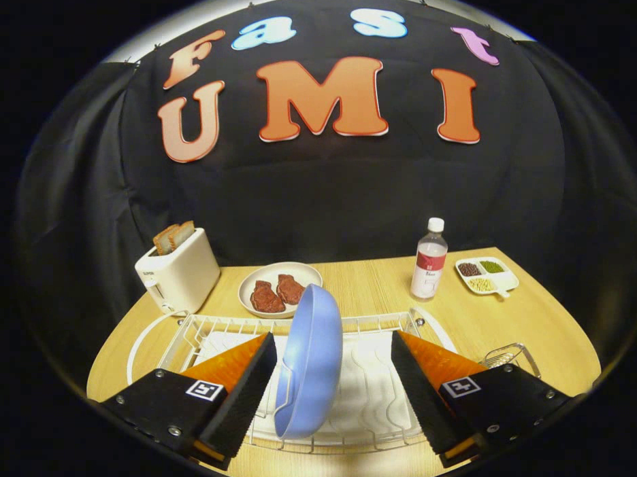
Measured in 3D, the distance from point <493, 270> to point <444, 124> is 48 centimetres.
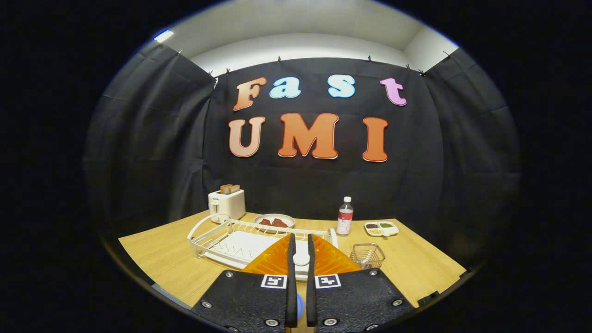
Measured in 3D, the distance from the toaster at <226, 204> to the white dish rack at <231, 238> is 19 centimetres.
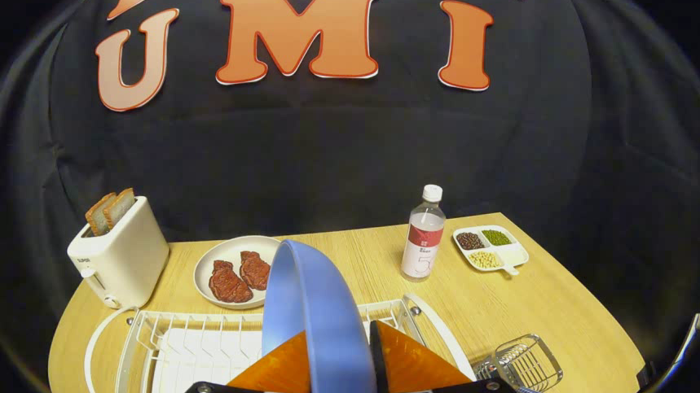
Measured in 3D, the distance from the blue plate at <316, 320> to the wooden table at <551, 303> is 51 centimetres.
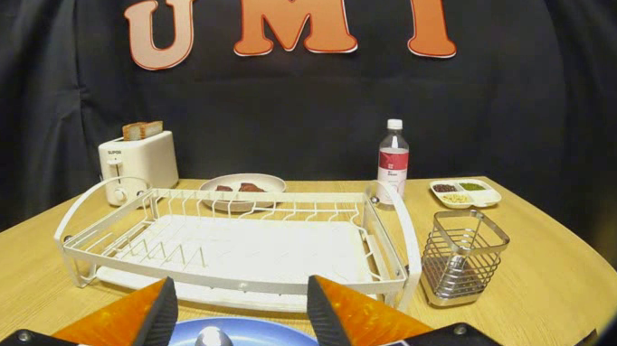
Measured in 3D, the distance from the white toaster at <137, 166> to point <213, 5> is 61 centimetres.
